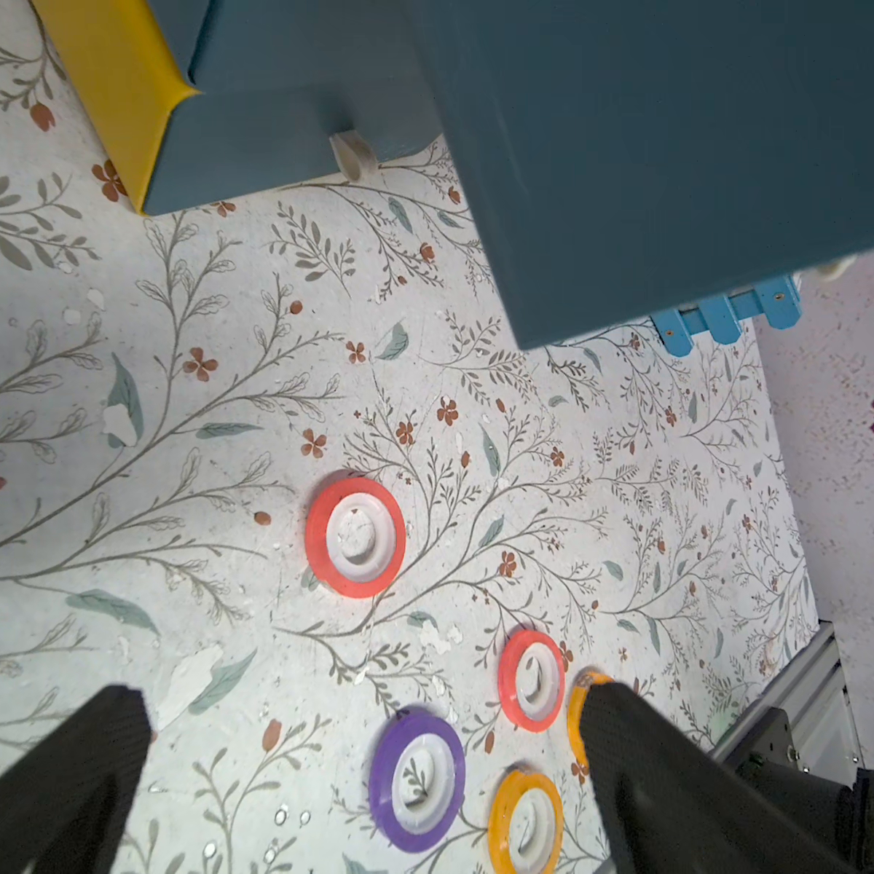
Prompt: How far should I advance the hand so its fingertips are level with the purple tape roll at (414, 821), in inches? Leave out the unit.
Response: 2.7

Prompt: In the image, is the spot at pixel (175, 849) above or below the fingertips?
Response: below

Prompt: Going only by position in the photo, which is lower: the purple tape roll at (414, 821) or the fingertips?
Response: the purple tape roll at (414, 821)

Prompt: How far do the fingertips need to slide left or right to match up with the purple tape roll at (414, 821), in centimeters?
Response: right by 1.8

